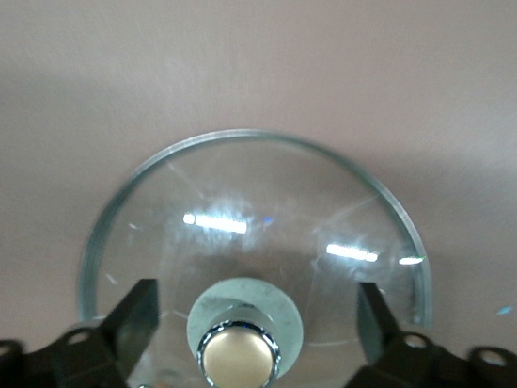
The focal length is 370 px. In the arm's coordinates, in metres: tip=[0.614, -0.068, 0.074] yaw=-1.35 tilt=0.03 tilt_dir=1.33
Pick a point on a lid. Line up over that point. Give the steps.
Lid: pixel (260, 218)
Spot straight below the gripper: (269, 249)
Offset right in the picture ≈ -0.005 m
Offset up in the picture ≈ 0.022 m
Picture right, in the arm's axes = (cos(yaw), sin(yaw)) = (cos(-1.35), sin(-1.35)) = (0.219, -0.976)
Picture up, in the arm's axes = (-sin(yaw), cos(yaw)) = (0.976, 0.219)
Move = offset right × picture right + offset up × picture up = -0.005 × (0.219, -0.976) + 0.022 × (0.976, 0.219) = (0.020, 0.010) m
New position = tip + move = (0.614, -0.068) + (0.020, 0.010) = (0.634, -0.058) m
Distance to move = √(0.020² + 0.010²) = 0.022 m
Lined up to begin with (within 0.02 m)? 0.022 ≥ 0.02, so no
